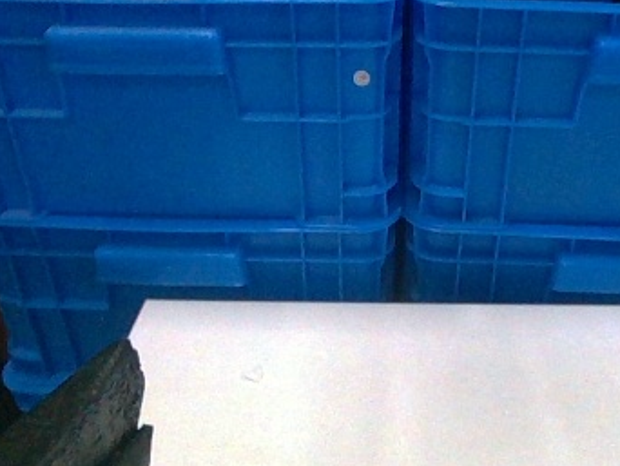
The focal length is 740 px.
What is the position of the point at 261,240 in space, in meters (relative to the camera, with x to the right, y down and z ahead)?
(-0.032, 0.005, 0.510)

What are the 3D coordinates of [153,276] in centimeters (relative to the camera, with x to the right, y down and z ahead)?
(-10.7, 3.0, 52.2)

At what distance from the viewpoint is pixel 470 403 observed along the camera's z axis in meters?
0.43

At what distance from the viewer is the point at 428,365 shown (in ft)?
1.50

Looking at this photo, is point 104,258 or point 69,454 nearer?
point 69,454

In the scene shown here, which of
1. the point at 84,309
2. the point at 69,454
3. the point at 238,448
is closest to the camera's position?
the point at 69,454

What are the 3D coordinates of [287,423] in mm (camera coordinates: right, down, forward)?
(-12, 108, 426)

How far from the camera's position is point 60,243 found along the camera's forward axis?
0.53 meters

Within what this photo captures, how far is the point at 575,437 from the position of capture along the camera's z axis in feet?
1.32

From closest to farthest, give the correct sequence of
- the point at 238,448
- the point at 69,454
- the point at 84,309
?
1. the point at 69,454
2. the point at 238,448
3. the point at 84,309

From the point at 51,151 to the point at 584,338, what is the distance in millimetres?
366

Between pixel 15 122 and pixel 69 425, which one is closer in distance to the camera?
pixel 69 425

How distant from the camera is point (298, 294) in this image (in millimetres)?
533

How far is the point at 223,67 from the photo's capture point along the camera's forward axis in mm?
428

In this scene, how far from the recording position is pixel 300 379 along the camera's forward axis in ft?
1.49

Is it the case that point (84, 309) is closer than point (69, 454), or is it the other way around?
point (69, 454)

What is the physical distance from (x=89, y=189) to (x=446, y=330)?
254mm

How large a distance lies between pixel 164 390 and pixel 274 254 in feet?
0.39

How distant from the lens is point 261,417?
1.416 ft

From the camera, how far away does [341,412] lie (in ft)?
1.41

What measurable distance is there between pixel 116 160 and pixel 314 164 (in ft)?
0.42

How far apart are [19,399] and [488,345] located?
1.272ft

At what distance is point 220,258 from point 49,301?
0.469 feet
